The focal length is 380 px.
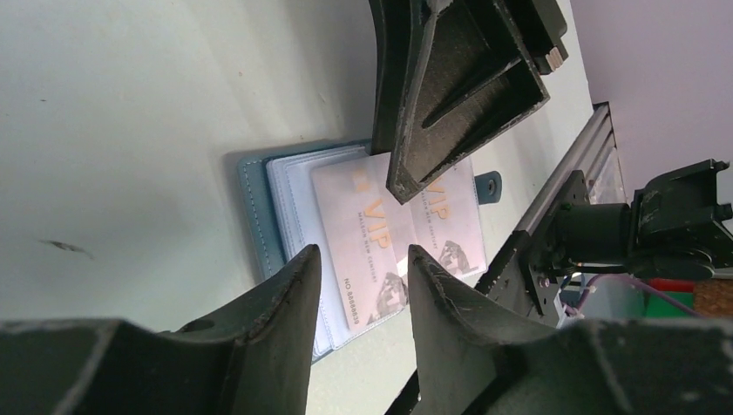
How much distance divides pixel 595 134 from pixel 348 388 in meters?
0.53

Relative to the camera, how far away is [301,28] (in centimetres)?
19.3

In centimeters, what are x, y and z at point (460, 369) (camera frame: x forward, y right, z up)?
(6.1, 1.5, -2.7)

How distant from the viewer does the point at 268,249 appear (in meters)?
0.17

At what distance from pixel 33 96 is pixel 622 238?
42.1 centimetres

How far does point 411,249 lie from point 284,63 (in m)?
0.11

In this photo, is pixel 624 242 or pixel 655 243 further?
pixel 624 242

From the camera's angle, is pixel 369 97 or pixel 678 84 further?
pixel 678 84

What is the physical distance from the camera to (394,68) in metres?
0.19

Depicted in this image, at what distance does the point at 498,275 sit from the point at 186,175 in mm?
262

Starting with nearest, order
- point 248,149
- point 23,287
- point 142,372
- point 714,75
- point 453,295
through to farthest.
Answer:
point 142,372 < point 453,295 < point 23,287 < point 248,149 < point 714,75

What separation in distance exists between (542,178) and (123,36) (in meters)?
0.39

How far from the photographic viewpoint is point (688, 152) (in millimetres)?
569

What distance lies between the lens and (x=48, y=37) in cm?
12.3

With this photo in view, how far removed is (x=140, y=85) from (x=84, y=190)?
1.72 inches

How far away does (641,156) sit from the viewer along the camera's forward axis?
0.61m

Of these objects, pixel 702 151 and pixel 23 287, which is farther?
pixel 702 151

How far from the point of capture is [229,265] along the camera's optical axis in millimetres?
160

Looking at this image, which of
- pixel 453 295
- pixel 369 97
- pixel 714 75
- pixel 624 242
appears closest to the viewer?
pixel 453 295

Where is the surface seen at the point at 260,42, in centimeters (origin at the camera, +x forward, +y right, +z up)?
(17.7, -5.0, 7.8)

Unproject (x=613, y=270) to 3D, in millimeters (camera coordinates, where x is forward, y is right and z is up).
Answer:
(362, 240, -62)

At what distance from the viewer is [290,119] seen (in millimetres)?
186

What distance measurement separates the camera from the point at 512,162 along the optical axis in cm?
35.4
